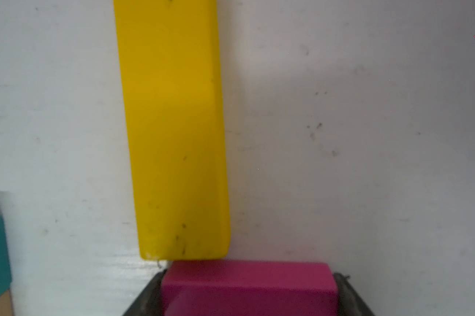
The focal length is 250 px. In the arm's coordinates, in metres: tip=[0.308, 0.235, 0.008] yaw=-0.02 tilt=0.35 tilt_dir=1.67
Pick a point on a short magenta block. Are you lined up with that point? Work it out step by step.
Short magenta block: at (250, 308)
Spot straight below the gripper: (256, 289)
Gap right in the picture ~ -0.002 m
Gap up in the picture ~ 0.006 m (as if seen from straight overhead; perspective puts the point's pixel below the landing spot)
Picture right, in the arm's axes = (cos(yaw), sin(yaw)) = (cos(-0.02), sin(-0.02)) = (1.000, -0.020)
Picture up, in the arm's axes = (-sin(yaw), cos(yaw)) = (0.020, 1.000)
Move = gap right * picture right + gap up * picture up = -0.002 * (1.000, -0.020) + 0.006 * (0.020, 1.000) = (-0.002, 0.006) m
New position = tip + move = (0.308, 0.235) + (-0.002, 0.006) = (0.306, 0.241) m
Length of the move = sqrt((-0.002)**2 + 0.006**2) = 0.006 m
Lined up (within 0.02 m)? 0.006 < 0.02, so yes
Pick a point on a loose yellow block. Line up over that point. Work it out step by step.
Loose yellow block: at (172, 99)
Spot straight below the gripper: (256, 289)
Gap right in the picture ~ -0.027 m
Gap up in the picture ~ 0.066 m
Picture right, in the arm's axes = (cos(yaw), sin(yaw)) = (cos(-0.02), sin(-0.02)) = (1.000, -0.020)
Picture up, in the arm's axes = (-sin(yaw), cos(yaw)) = (0.020, 1.000)
Move = gap right * picture right + gap up * picture up = -0.027 * (1.000, -0.020) + 0.066 * (0.020, 1.000) = (-0.026, 0.067) m
New position = tip + move = (0.308, 0.235) + (-0.026, 0.067) = (0.282, 0.302) m
Length of the move = sqrt((-0.026)**2 + 0.067**2) = 0.072 m
Lined up to begin with (within 0.02 m)? 0.072 >= 0.02, so no
